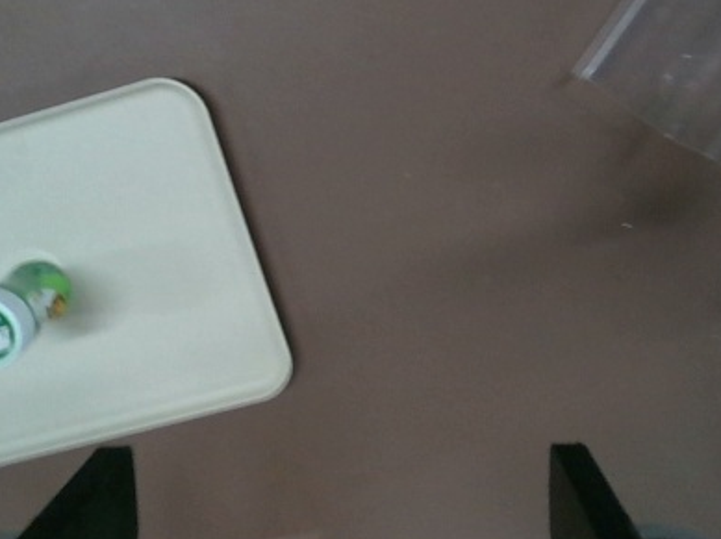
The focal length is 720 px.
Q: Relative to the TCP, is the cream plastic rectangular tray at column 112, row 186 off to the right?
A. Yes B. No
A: B
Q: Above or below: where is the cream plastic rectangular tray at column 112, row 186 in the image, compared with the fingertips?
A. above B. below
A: A
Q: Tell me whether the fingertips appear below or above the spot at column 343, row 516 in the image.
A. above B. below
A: A
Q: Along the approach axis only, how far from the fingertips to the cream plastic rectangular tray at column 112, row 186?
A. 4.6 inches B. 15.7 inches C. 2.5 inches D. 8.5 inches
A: B
